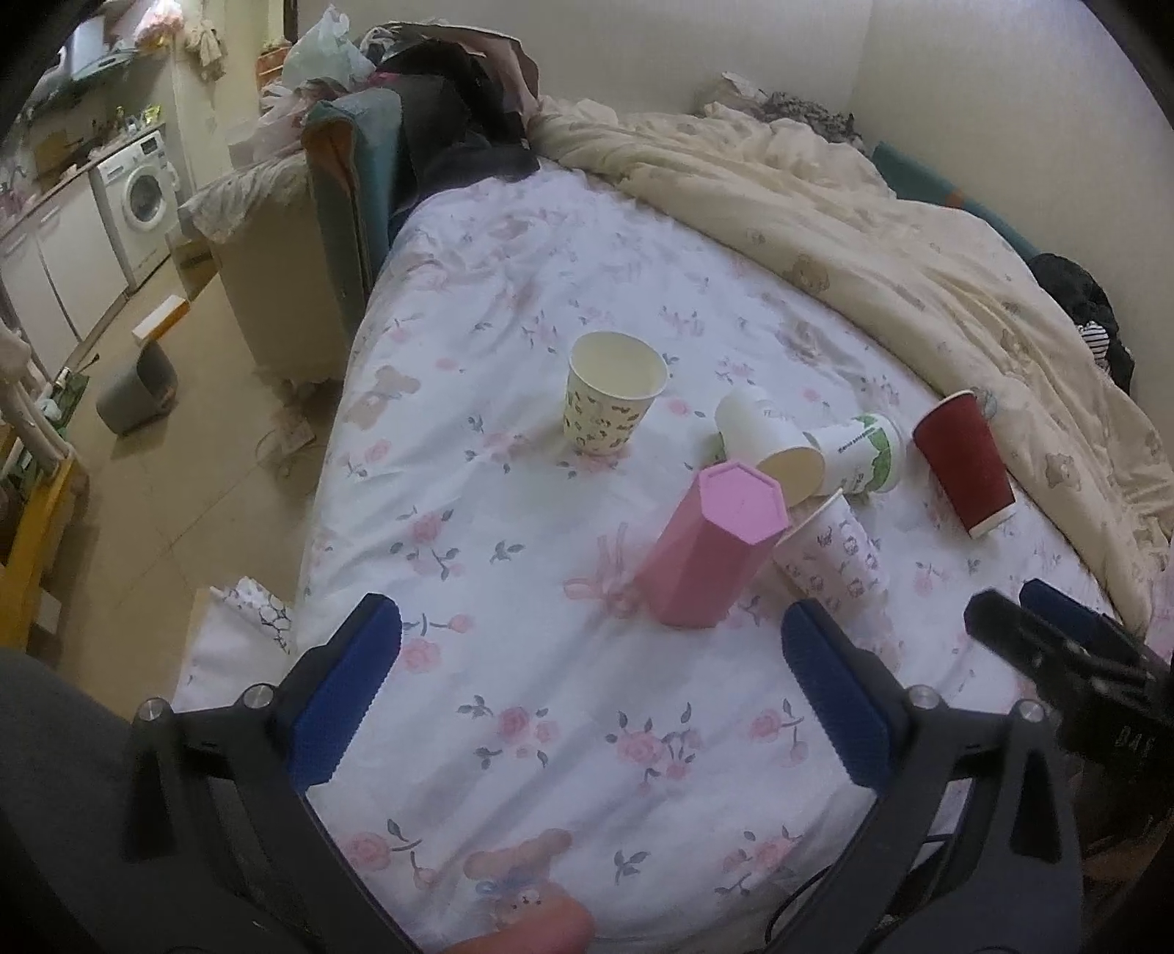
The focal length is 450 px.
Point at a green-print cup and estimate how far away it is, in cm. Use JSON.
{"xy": [617, 376], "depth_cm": 29.5}
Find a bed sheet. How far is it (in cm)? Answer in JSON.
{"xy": [544, 743], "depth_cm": 20.0}
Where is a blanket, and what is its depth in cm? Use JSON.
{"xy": [927, 279], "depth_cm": 53.4}
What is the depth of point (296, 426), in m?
0.88
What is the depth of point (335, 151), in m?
0.33
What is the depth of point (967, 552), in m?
0.31
